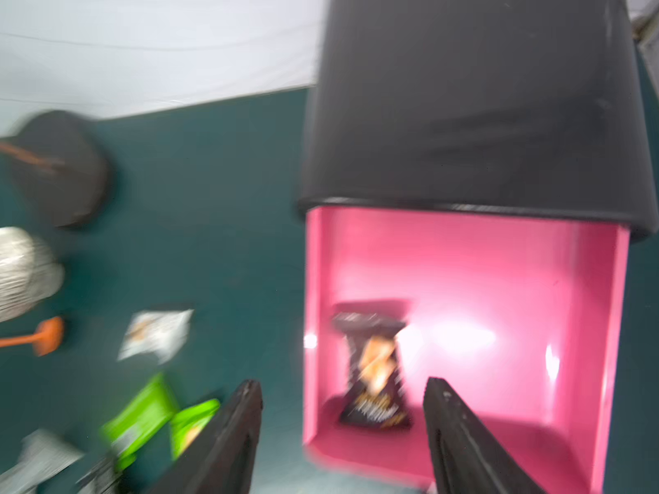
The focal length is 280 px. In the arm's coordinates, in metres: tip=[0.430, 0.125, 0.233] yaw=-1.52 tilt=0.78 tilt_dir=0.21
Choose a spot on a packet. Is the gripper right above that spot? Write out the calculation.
Packet: at (376, 408)
Where the gripper would land: (361, 366)
Gap right in the image: about 0.010 m
Gap up in the image: about -0.027 m
Image right, in the arm's axes = (cos(yaw), sin(yaw)) = (cos(-1.52), sin(-1.52)) = (0.051, -0.999)
Image up, in the arm's axes = (-sin(yaw), cos(yaw)) = (0.999, 0.051)
Move = gap right * image right + gap up * image up = 0.010 * (0.051, -0.999) + (-0.027) * (0.999, 0.051) = (-0.026, -0.011) m
Goal = tip + move = (0.430, 0.125) + (-0.026, -0.011) = (0.404, 0.114) m
Distance to move = sqrt((-0.026)^2 + (-0.011)^2) = 0.028 m
Lined up (within 0.02 m)? 0.028 >= 0.02, so no
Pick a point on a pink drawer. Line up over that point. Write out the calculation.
Pink drawer: at (505, 289)
Where the gripper would land: (361, 366)
Gap right in the image: about 0.101 m
Gap up in the image: about 0.048 m
Image right, in the arm's axes = (cos(yaw), sin(yaw)) = (cos(-1.52), sin(-1.52)) = (0.051, -0.999)
Image up, in the arm's axes = (-sin(yaw), cos(yaw)) = (0.999, 0.051)
Move = gap right * image right + gap up * image up = 0.101 * (0.051, -0.999) + 0.048 * (0.999, 0.051) = (0.053, -0.098) m
Goal = tip + move = (0.430, 0.125) + (0.053, -0.098) = (0.483, 0.027) m
Distance to move = sqrt(0.053^2 + (-0.098)^2) = 0.111 m
Lined up already (within 0.02 m)? 0.111 >= 0.02, so no
